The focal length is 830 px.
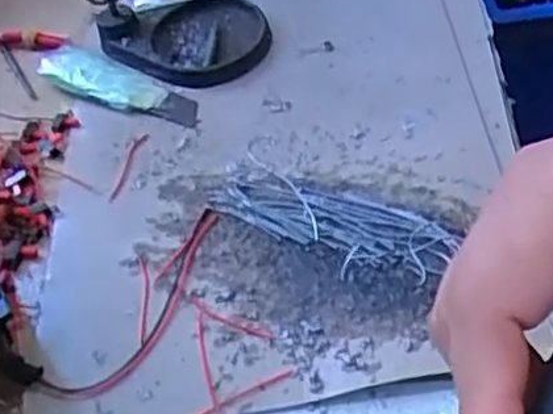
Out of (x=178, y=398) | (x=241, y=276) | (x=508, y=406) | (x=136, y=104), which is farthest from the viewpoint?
(x=136, y=104)

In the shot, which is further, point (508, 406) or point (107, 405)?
point (107, 405)

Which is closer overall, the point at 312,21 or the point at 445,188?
the point at 445,188

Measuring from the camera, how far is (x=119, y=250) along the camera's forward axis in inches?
14.99

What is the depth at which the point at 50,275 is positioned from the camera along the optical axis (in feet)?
1.25

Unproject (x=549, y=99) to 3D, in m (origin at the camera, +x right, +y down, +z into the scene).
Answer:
(0.209, -0.083, 0.616)

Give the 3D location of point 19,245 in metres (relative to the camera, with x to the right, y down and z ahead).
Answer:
(-0.116, 0.017, 0.387)

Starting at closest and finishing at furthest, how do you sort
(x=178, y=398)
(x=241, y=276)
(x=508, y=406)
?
(x=508, y=406)
(x=178, y=398)
(x=241, y=276)

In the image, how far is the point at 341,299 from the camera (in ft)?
1.11

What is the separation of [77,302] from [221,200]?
78 mm

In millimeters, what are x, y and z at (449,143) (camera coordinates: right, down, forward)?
(83, -30, 391)

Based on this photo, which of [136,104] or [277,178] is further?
[136,104]

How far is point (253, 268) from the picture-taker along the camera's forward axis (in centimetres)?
36.0

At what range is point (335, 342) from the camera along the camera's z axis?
324 millimetres

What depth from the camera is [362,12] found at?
1.543 feet

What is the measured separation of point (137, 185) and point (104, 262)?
4.5 centimetres

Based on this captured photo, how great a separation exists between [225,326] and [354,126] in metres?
0.13

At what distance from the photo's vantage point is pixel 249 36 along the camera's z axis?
45.7 centimetres

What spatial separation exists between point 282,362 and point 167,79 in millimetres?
192

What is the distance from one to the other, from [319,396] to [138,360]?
7.6 cm

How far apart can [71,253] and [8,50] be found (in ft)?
0.56

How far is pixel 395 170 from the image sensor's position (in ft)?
1.26

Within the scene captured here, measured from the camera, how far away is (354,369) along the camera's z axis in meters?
0.31
